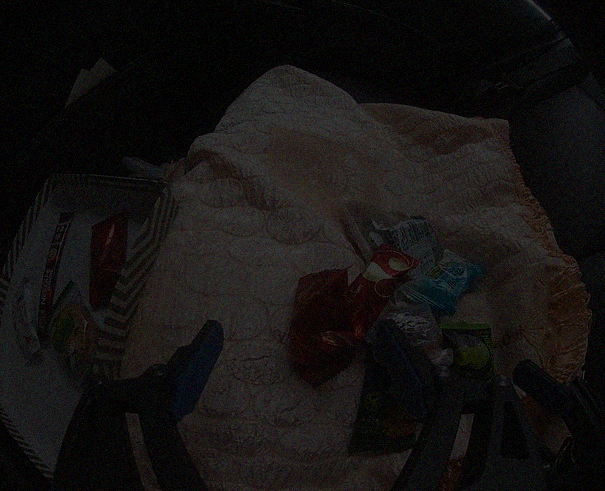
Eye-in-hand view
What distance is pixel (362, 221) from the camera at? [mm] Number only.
201

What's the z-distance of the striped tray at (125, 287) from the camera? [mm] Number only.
125

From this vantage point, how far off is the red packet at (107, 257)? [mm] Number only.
134

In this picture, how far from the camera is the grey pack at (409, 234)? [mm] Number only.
176

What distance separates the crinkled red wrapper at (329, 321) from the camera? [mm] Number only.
123

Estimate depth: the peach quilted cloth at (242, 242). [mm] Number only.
176

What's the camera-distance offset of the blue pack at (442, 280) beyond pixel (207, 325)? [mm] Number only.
52

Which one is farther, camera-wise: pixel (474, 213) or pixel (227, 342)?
pixel (474, 213)

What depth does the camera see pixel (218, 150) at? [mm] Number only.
198

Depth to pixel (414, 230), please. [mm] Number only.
177

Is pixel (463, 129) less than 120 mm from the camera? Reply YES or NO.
NO

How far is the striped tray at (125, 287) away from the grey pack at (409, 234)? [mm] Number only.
219

